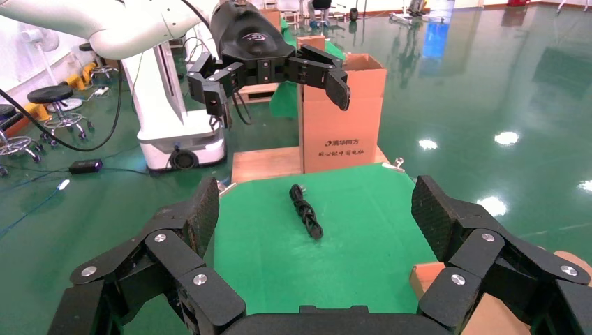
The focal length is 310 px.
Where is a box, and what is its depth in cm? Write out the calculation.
Position in the image: (338, 132)
Opposite edges: (300, 114), (380, 111)
Size in the image = √((380 - 300)² + (114 - 111)²) = 80 px
Actual size ≈ 35.8 cm
Depth = focal length · actual size / size in the image = 310 · 35.8 / 80 = 138.7 cm
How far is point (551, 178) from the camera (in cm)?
168.1
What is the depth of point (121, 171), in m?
2.03
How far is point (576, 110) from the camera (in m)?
2.34
